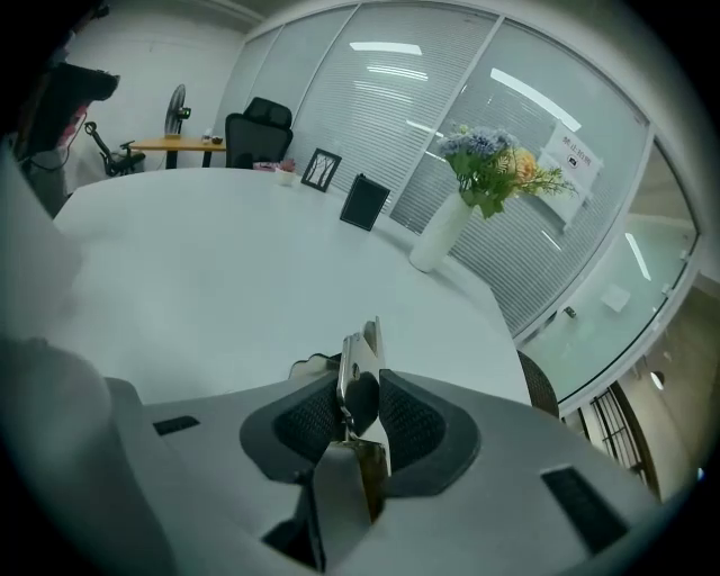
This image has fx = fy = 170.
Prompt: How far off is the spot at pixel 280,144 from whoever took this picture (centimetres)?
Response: 98.9

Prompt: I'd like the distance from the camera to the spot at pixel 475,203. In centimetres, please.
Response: 27.1

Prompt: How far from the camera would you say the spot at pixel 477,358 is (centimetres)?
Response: 21.8

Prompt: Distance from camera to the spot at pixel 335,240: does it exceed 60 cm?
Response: No

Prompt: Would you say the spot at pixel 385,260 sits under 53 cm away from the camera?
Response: Yes

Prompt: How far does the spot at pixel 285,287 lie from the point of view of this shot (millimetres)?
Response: 170

